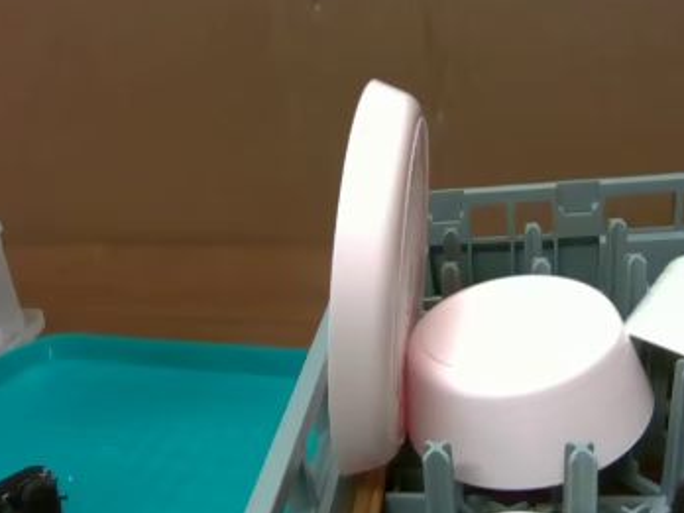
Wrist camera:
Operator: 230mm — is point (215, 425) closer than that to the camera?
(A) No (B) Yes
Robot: A
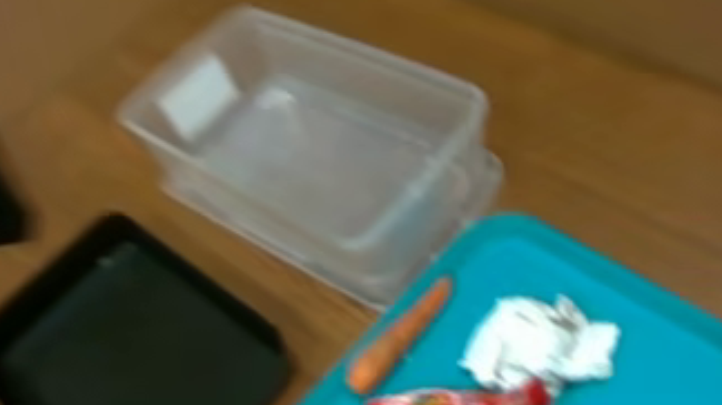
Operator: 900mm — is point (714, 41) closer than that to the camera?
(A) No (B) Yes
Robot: B
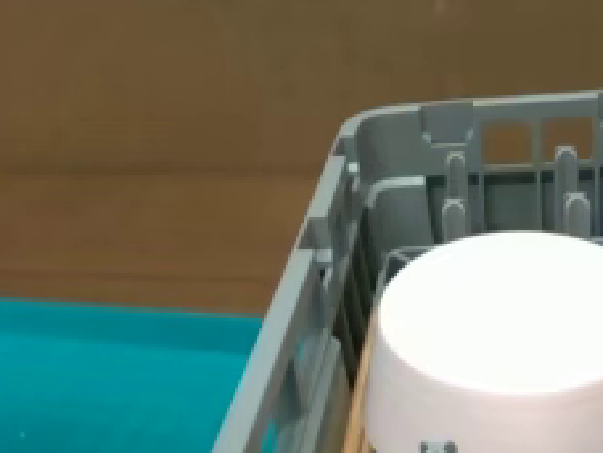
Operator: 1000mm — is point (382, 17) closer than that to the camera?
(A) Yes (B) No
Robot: A
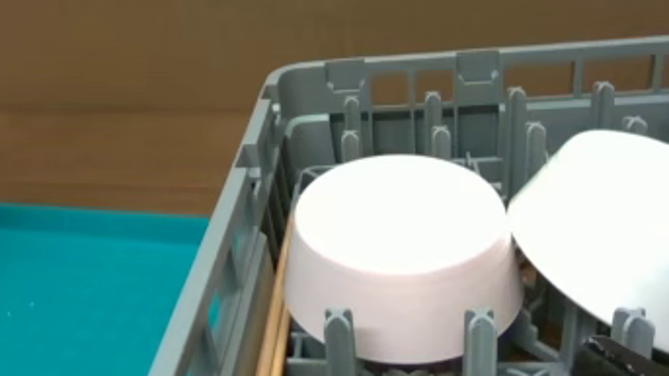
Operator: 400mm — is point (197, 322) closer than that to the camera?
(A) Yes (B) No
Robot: A
